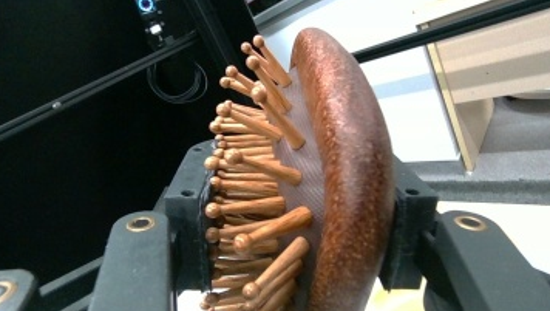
<question>How far back from the lens is the hairbrush seen at (332, 192) (metres)?</question>
<answer>~0.07 m</answer>
<question>How far back from the lens is the point at (138, 201) (metres)?</question>
<answer>~1.34 m</answer>
<question>How far back from the lens is the point at (187, 107) (metres)?</question>
<answer>~1.49 m</answer>
